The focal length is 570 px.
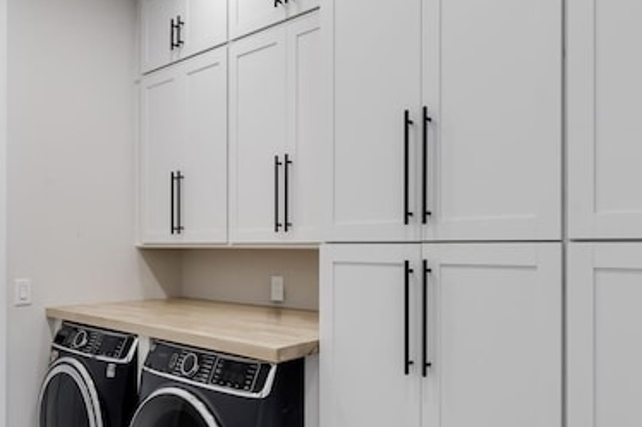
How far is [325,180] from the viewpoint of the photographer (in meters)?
1.74

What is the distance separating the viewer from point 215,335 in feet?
6.00

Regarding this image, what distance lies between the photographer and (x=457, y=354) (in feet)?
4.70

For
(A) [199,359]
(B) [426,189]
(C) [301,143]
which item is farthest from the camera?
(C) [301,143]

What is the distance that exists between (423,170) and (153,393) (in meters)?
1.20

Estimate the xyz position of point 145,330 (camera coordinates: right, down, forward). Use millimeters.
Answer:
(-659, 438, 2090)

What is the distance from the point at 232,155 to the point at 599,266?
1.67 m

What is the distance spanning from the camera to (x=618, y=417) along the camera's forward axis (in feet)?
3.94

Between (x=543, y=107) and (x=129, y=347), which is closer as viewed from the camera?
(x=543, y=107)

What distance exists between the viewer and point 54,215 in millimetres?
2692

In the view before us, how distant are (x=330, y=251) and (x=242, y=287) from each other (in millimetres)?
1258

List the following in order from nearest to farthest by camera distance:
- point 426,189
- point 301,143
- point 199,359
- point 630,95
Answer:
point 630,95
point 426,189
point 199,359
point 301,143

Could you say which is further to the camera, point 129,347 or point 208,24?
point 208,24

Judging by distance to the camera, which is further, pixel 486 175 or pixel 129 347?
pixel 129 347

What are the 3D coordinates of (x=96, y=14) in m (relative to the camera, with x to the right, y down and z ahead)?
(-1.14, -1.01, 2.93)

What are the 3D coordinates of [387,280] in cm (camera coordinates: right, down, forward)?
(18, 19, 158)

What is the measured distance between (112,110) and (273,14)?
1116mm

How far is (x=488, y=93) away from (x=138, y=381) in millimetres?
1632

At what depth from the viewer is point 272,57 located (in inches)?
93.2

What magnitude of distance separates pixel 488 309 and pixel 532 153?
0.39m

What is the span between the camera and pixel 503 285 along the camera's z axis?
1.37 m

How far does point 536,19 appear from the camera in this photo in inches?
52.8

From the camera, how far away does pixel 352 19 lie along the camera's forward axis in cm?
170
